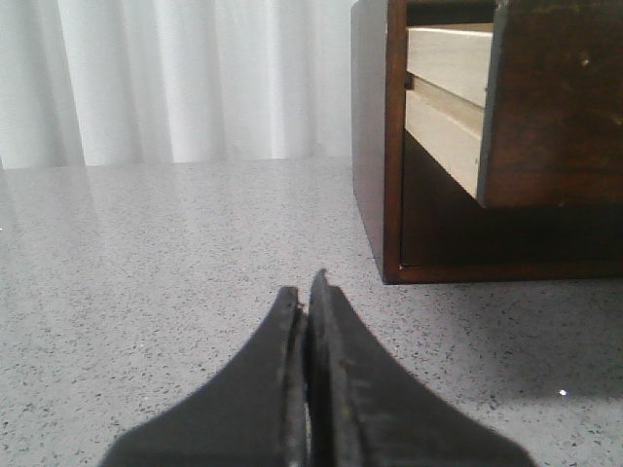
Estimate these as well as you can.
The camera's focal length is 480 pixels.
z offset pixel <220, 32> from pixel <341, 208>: 166 millimetres.
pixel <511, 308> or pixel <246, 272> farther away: Pixel <246, 272>.
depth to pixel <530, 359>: 263 millimetres.
